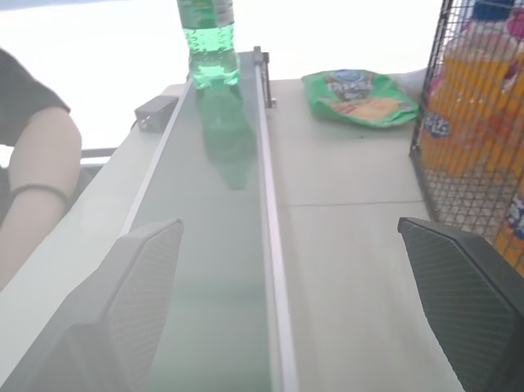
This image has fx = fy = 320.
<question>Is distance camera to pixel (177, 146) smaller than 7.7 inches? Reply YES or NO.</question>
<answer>NO</answer>
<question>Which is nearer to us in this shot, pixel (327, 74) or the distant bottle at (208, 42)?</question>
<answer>distant bottle at (208, 42)</answer>
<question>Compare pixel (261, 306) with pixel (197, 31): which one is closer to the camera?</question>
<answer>pixel (261, 306)</answer>
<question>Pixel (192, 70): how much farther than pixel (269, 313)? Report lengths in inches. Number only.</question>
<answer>10.1</answer>
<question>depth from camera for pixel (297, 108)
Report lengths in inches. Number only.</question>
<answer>19.0</answer>
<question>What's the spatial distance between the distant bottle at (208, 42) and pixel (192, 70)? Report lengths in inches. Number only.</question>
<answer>1.8</answer>
